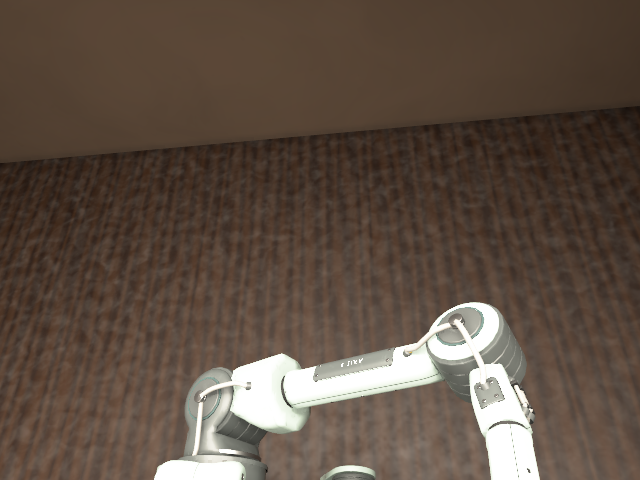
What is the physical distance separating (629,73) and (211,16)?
1475mm

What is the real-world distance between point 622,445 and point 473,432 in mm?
384

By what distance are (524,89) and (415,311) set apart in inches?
37.10

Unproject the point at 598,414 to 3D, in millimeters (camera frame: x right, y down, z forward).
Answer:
(770, 482, 1508)

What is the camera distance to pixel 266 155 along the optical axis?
2.249m

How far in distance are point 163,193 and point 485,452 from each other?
5.007ft

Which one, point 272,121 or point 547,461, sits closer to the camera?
point 547,461

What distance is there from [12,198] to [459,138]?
74.87 inches

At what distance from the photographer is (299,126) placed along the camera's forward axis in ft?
7.309

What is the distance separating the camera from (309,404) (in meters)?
0.672

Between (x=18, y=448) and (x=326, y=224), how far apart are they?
1.250m

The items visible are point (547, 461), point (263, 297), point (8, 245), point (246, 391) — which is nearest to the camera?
point (246, 391)

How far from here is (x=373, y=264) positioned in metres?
1.885

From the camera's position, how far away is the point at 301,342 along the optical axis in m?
1.772

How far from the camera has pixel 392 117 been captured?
2165 mm

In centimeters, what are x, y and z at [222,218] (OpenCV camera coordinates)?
(-37.7, -8.3, 210.7)

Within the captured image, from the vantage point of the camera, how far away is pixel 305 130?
2.246m

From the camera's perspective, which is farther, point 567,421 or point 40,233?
point 40,233

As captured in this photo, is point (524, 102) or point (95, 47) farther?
point (524, 102)

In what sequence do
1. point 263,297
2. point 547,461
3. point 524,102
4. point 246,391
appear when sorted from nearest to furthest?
point 246,391
point 547,461
point 263,297
point 524,102

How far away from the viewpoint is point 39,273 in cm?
211.1

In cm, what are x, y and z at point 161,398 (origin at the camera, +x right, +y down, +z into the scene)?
(-50.8, 50.8, 174.8)

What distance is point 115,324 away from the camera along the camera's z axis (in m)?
1.928
